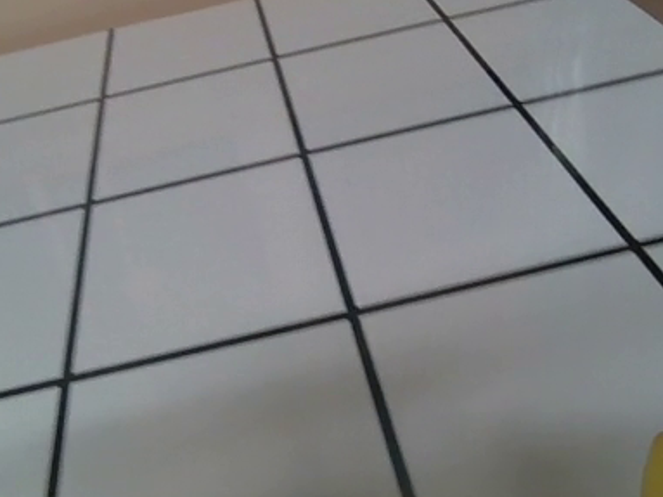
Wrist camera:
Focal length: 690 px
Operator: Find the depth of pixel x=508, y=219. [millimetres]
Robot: approx. 259 millimetres
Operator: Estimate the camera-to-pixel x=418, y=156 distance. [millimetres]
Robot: approx. 296 millimetres
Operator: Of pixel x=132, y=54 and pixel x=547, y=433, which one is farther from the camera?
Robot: pixel x=132, y=54
